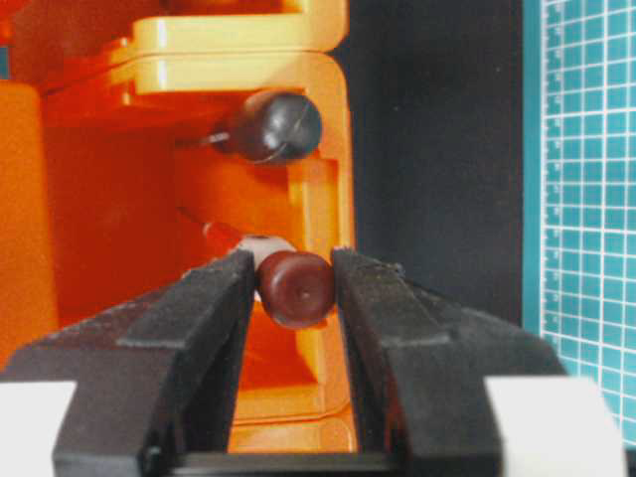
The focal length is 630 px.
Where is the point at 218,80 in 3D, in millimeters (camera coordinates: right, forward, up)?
(-24, 174, 42)

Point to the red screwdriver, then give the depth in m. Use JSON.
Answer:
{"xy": [295, 289], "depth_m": 0.149}

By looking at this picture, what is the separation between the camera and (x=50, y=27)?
0.276 metres

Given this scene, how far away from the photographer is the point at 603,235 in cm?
27.2

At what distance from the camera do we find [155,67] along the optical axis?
0.171 m

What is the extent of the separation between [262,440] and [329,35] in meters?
0.118

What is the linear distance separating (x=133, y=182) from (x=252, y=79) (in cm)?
15.1

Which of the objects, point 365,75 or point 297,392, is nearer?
point 297,392

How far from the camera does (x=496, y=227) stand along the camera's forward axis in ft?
1.045

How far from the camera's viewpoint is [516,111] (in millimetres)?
304

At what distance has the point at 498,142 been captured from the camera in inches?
12.36

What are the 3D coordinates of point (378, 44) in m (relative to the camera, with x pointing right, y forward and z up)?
(0.043, 0.378, 0.114)

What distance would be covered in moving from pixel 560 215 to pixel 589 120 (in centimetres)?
4.4

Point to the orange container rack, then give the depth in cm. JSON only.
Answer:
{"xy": [336, 135], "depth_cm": 18.5}

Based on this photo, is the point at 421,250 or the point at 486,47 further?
the point at 421,250

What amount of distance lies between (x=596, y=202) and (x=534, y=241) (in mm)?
37

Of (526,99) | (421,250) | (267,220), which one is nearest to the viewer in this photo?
(267,220)

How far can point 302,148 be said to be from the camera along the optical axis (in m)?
0.155

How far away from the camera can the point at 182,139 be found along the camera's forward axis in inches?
12.19
